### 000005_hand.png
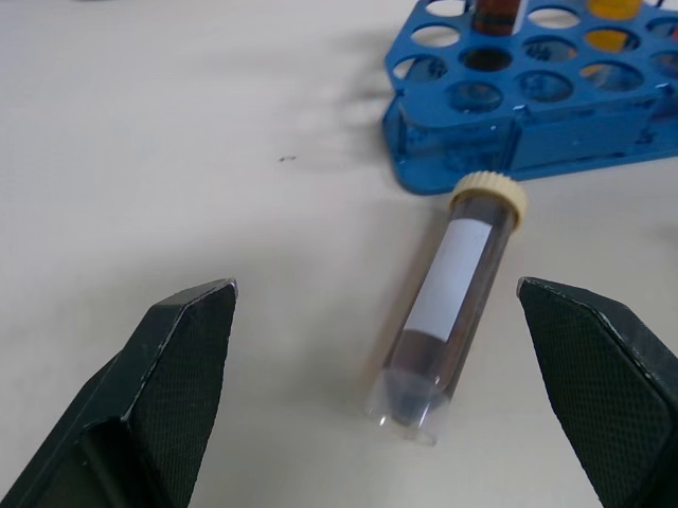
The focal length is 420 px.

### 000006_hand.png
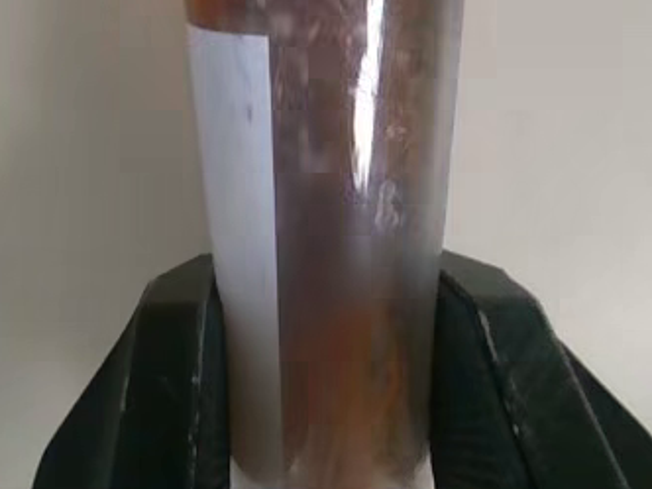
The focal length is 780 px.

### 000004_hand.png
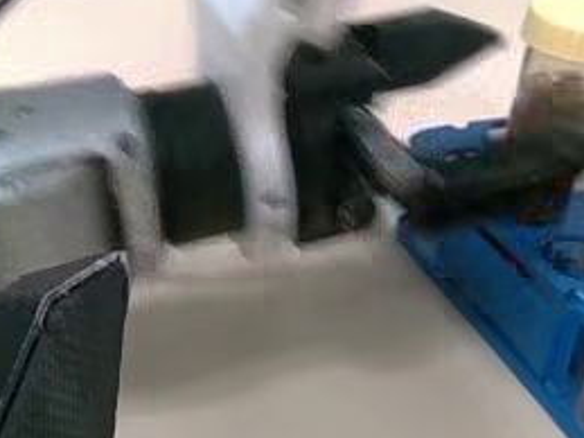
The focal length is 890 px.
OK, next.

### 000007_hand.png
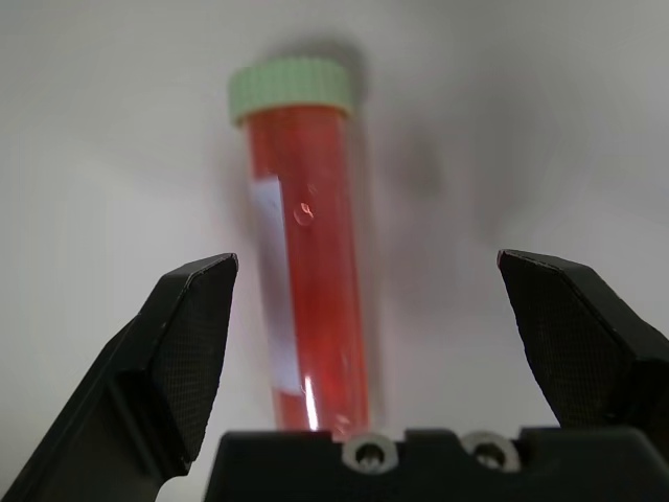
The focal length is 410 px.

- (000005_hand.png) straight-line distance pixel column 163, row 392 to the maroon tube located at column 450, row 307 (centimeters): 10.8
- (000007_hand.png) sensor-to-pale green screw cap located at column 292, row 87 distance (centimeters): 10.3
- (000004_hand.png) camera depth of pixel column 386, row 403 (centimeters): 28.6
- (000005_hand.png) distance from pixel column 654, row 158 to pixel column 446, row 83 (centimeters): 12.3
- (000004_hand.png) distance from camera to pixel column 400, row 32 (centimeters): 28.7
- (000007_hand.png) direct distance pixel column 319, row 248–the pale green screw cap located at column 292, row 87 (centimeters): 4.1
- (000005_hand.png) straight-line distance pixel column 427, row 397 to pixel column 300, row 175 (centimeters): 14.3
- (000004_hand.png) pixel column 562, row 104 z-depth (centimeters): 30.8
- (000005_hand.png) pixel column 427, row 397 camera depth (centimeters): 13.4
